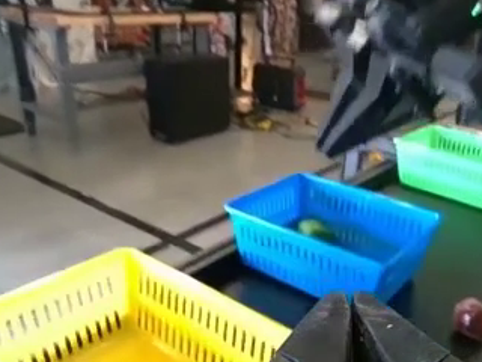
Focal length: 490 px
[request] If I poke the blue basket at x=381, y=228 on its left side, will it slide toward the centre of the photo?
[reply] no
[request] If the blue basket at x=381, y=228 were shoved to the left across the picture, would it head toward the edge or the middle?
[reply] the middle
